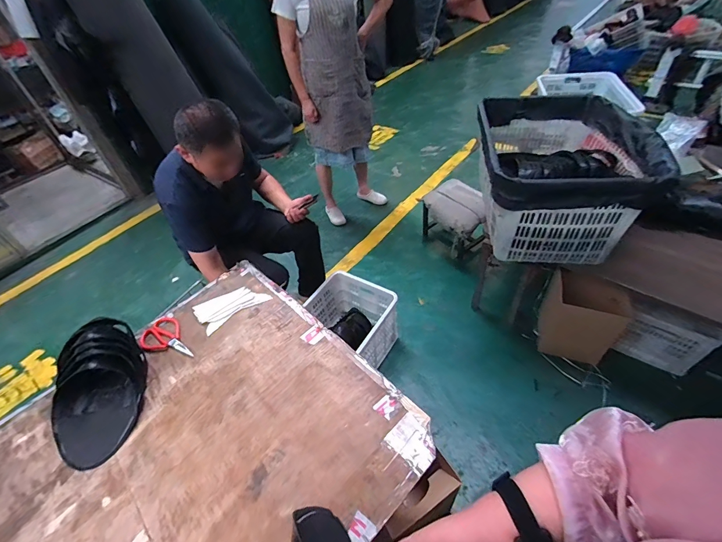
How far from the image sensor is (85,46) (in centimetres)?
198.2

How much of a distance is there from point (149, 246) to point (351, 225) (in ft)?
4.232

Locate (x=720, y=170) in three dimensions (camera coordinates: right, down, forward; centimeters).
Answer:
(167.0, -46.9, 163.5)

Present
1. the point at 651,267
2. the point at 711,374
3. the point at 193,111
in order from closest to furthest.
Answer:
the point at 193,111
the point at 651,267
the point at 711,374

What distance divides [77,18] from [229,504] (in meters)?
2.537

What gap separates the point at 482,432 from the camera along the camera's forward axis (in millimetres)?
1370

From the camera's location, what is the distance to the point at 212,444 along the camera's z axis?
2.515ft

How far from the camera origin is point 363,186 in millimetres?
2349

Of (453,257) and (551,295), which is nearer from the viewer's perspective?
(551,295)

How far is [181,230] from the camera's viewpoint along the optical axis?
1.269 metres

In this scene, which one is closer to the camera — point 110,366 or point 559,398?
point 110,366

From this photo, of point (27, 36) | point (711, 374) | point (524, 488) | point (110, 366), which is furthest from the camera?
point (27, 36)

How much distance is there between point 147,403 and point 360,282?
3.059ft

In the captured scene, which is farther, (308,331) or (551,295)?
(551,295)

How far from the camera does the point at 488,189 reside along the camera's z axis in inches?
52.97

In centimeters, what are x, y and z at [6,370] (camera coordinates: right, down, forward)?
(-169.4, 47.3, 168.0)

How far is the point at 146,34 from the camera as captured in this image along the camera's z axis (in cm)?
212.4

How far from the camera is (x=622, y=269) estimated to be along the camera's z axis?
1.274 meters

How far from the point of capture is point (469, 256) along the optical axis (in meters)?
2.005

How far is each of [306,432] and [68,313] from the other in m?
1.958

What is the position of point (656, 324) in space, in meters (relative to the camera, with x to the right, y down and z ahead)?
(1.163, 0.212, 1.384)

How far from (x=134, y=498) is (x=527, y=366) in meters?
1.440

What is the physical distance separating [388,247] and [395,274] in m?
0.210
